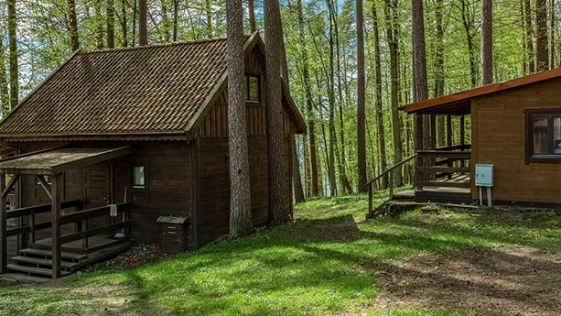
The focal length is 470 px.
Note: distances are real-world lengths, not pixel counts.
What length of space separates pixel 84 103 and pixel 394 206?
9.51m

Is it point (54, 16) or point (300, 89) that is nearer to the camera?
point (54, 16)

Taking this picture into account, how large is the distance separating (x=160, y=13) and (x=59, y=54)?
5.20 m

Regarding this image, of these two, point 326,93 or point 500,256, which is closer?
point 500,256

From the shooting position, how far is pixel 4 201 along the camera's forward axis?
38.4 feet

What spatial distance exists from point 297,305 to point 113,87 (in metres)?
10.7

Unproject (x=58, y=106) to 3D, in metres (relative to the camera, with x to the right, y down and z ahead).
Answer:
(-6.77, -1.58, 14.71)

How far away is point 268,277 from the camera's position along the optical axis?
297 inches

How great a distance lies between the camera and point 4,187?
12003 mm

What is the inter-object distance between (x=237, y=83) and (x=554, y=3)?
17487mm

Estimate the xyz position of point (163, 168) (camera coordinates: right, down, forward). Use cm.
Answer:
(-302, 25, 1234)

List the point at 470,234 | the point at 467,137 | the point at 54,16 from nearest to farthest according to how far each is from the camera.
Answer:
1. the point at 470,234
2. the point at 54,16
3. the point at 467,137

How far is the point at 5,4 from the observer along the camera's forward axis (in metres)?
16.3

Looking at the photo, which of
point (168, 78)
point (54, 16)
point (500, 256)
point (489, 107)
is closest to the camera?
point (500, 256)

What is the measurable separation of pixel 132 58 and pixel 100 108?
263cm

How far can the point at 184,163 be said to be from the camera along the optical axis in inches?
475

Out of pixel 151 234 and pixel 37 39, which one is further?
pixel 37 39

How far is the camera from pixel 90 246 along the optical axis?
40.2 ft

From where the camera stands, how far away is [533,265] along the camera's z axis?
699cm

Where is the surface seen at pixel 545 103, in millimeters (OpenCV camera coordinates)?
(6167, -1253, 10454)

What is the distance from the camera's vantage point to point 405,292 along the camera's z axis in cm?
616

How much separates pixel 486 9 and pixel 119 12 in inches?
577

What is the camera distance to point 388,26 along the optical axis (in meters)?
20.5
